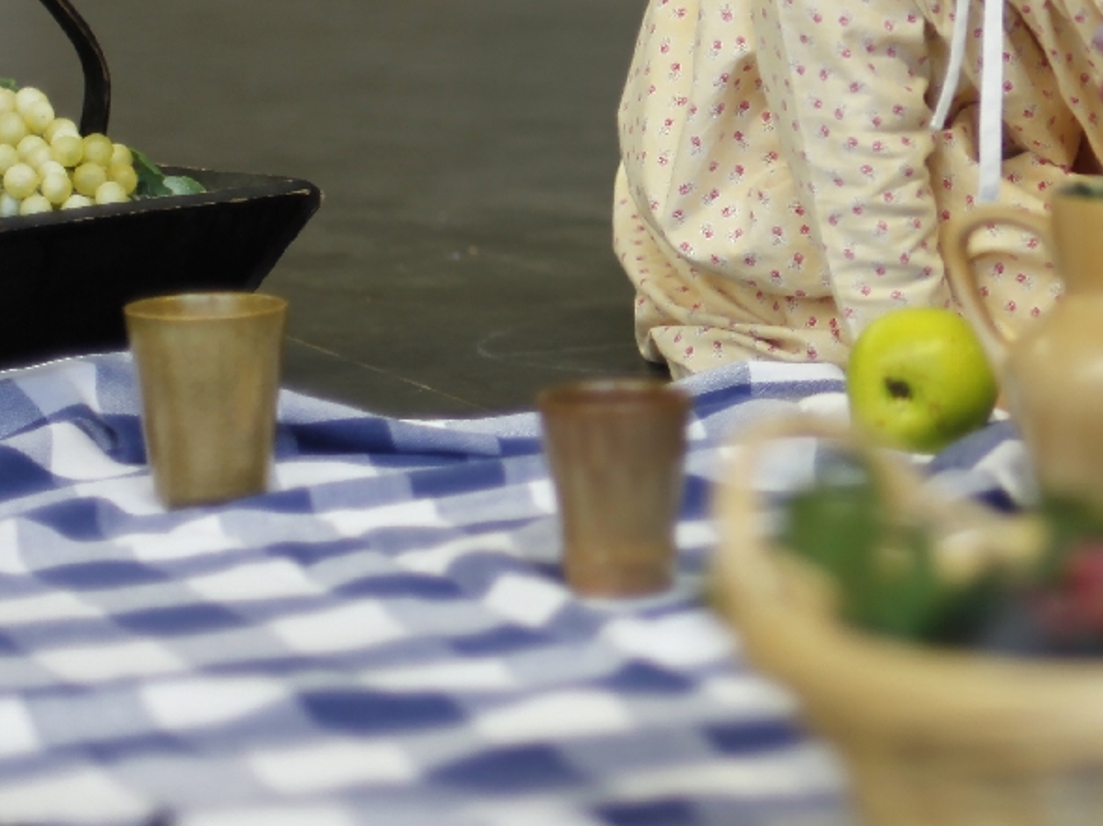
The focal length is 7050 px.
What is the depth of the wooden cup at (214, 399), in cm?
357.8
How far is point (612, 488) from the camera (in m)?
3.377
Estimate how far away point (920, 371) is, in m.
3.650
